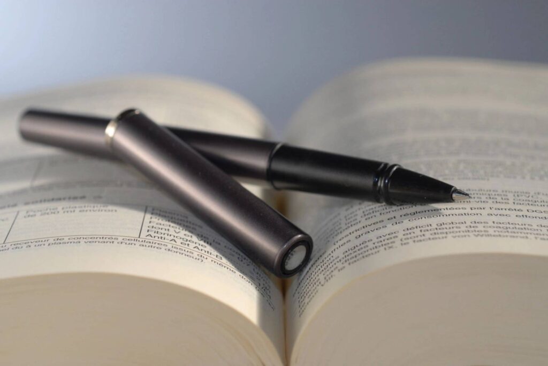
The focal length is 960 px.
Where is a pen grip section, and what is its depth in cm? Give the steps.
Position in the image: (323, 173)
Edges: (269, 165), (374, 180)
Size in the image = √((374 − 269)² + (180 − 165)²) = 106 px
Physical size ≈ 2.7 cm
Depth = focal length × physical size ÷ size in the image = 960 × 2.7 ÷ 106 = 24.5 cm
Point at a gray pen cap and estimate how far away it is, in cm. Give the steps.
Position in the image: (208, 193)
Edges: (112, 120), (304, 264)
Size in the image = √((304 − 112)² + (264 − 120)²) = 240 px
Physical size ≈ 5.9 cm
Depth = focal length × physical size ÷ size in the image = 960 × 5.9 ÷ 240 = 23.6 cm
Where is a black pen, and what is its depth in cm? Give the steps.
Position in the image: (259, 162)
Edges: (22, 122), (466, 195)
Size in the image = √((466 − 22)² + (195 − 122)²) = 450 px
Physical size ≈ 11.7 cm
Depth = focal length × physical size ÷ size in the image = 960 × 11.7 ÷ 450 = 25.0 cm
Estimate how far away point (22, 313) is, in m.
0.22
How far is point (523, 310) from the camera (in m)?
0.21
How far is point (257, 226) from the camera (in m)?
0.23
